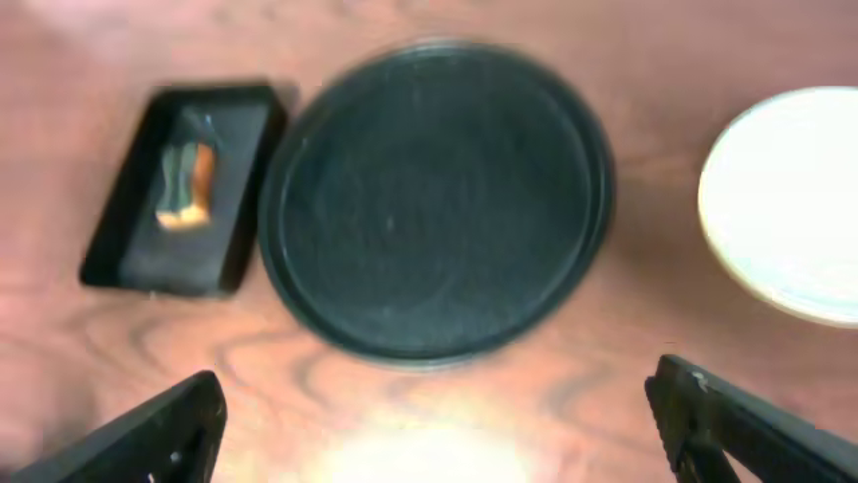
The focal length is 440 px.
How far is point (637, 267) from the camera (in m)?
0.382
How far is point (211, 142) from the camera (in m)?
0.547
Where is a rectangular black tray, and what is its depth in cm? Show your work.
Position in the image: (150, 259)
Edges: (157, 290), (214, 87)
Size in pixels = √((214 − 157)² + (290 − 87)²) = 211 px
Physical size ≈ 25.5 cm
Depth = focal length × physical size ÷ size in pixels = 440 × 25.5 ÷ 211 = 53.2 cm
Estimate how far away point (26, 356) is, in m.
0.506
